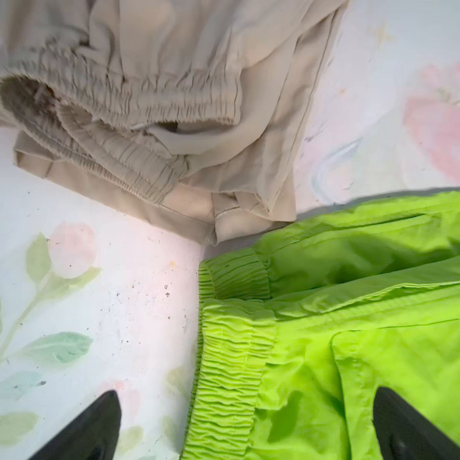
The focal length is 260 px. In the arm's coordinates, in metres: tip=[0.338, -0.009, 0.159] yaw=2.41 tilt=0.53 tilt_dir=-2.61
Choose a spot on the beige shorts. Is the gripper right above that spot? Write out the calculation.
Beige shorts: pixel (166, 99)
Spot straight below the gripper: (220, 331)
Error right in the image ≈ -0.039 m
Error up in the image ≈ 0.156 m
Image right, in the arm's axes = (cos(yaw), sin(yaw)) = (cos(2.41), sin(2.41)) = (-0.744, 0.668)
Image up, in the arm's axes = (-sin(yaw), cos(yaw)) = (-0.668, -0.744)
Move = error right · image right + error up · image up = -0.039 · (-0.744, 0.668) + 0.156 · (-0.668, -0.744) = (-0.075, -0.142) m
Target = tip + move = (0.338, -0.009) + (-0.075, -0.142) = (0.263, -0.151) m
Distance to move = √((-0.075)² + (-0.142)²) = 0.161 m
Lined up (within 0.02 m)? 0.161 ≥ 0.02, so no
